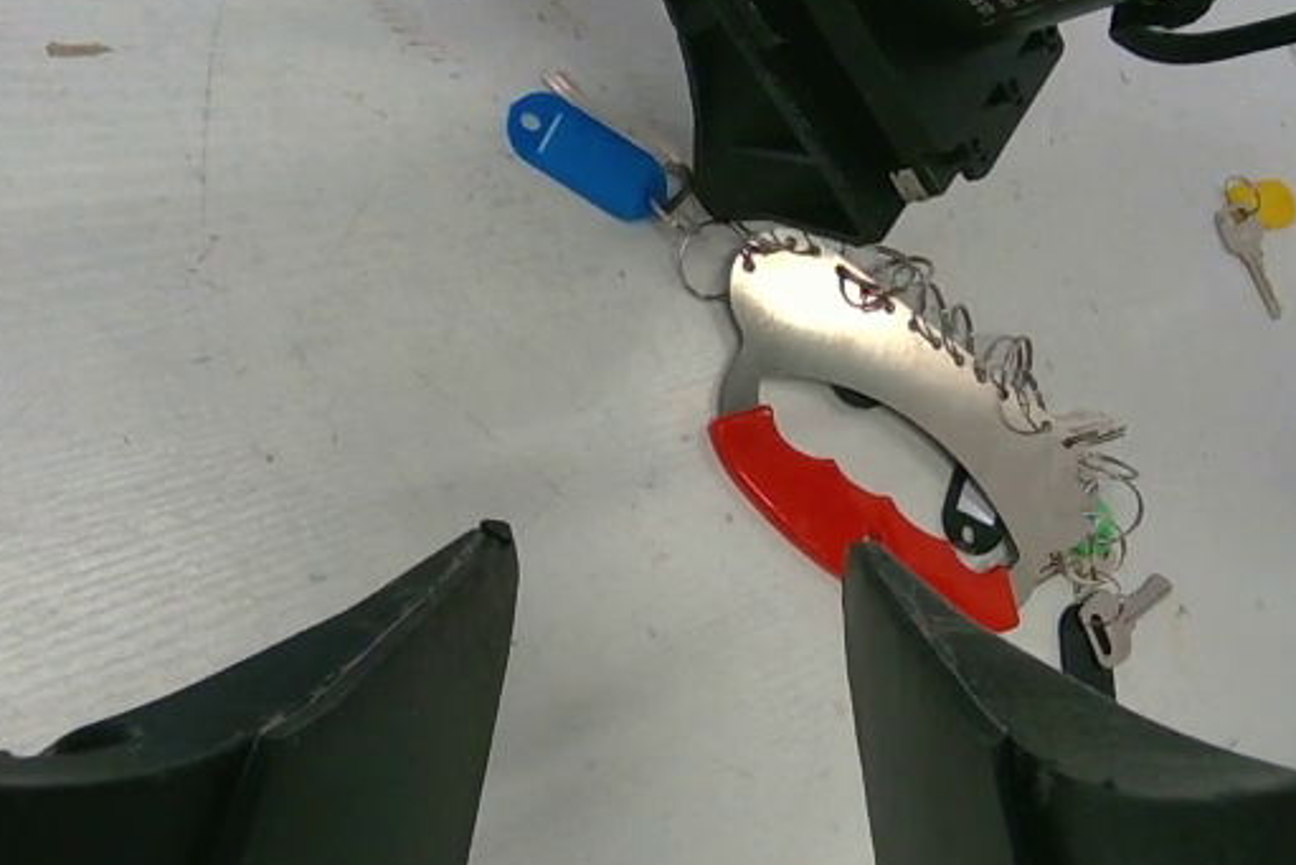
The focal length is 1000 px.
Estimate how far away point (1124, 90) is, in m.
0.417
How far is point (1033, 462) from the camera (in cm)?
33.9
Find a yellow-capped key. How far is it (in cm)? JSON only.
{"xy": [1274, 201], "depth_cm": 45.0}
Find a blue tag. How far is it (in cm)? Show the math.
Location: (556, 138)
Edges: (510, 108), (662, 205)
Span in the image = √((662 - 510)² + (205 - 108)²) = 180 px
Actual span ≈ 4.9 cm
Depth = focal length · actual span / span in the image = 1000 · 4.9 / 180 = 27.2 cm
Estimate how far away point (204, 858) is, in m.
0.061
